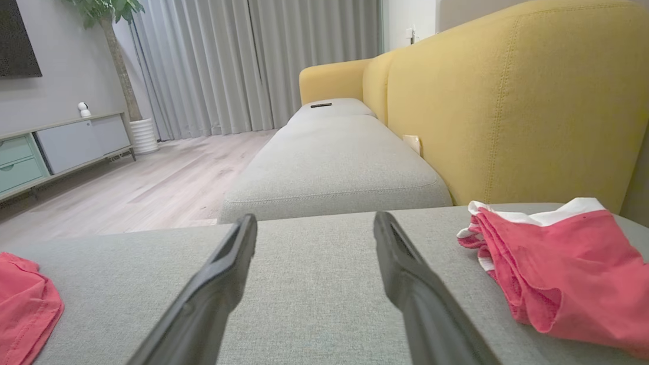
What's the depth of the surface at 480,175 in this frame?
61.3 cm
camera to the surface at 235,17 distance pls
345.9 cm
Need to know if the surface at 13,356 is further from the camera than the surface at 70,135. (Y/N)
N
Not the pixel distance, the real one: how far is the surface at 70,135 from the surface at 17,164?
47.2 cm
